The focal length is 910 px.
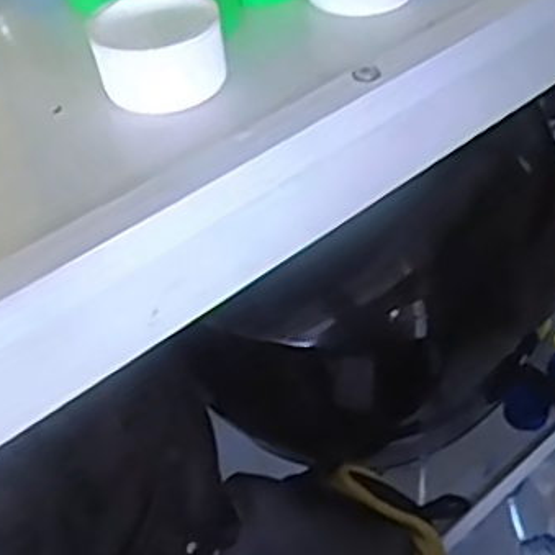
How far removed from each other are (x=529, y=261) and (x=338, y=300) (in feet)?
0.372

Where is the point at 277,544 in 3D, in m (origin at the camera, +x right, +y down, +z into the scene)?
(0.000, 0.157, 0.529)

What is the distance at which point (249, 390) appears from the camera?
1.821ft

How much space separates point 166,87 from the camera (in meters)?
0.255

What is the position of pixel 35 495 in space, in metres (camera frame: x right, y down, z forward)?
(-0.099, 0.089, 0.376)

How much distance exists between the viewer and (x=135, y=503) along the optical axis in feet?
1.356

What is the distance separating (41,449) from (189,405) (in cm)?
11.2

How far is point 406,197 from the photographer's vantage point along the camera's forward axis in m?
0.539

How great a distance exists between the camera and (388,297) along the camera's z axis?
0.536 m

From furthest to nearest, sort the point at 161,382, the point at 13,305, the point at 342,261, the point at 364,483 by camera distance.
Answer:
the point at 364,483 > the point at 342,261 > the point at 161,382 > the point at 13,305

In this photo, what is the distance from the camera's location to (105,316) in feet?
0.746

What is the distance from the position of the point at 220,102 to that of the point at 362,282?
258 mm

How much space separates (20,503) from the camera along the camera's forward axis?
0.370m

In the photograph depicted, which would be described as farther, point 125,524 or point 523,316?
point 523,316

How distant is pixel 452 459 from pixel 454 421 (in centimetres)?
9.7

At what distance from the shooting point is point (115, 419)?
41.4 cm

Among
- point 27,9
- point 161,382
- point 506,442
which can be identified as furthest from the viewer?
point 506,442

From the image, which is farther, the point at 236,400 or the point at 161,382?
the point at 236,400

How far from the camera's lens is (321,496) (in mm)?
547

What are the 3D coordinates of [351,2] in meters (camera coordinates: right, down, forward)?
(0.023, -0.083, 0.287)

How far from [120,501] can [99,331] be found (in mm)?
202

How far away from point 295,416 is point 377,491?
0.232 ft
